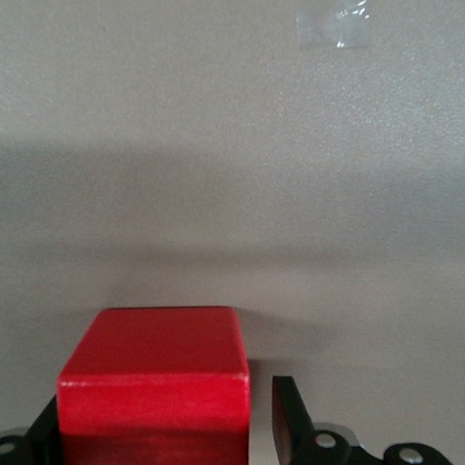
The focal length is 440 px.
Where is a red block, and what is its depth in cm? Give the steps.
Pixel: (155, 400)
Endpoints: (58, 402), (249, 402)
Apparent size = 249 - 58 = 191 px
Physical size ≈ 4.8 cm
Distance from the camera = focal length × physical size / apparent size = 440 × 4.8 / 191 = 11.1 cm
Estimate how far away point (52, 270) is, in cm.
15.3
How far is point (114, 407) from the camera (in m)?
0.109
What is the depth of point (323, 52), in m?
0.143
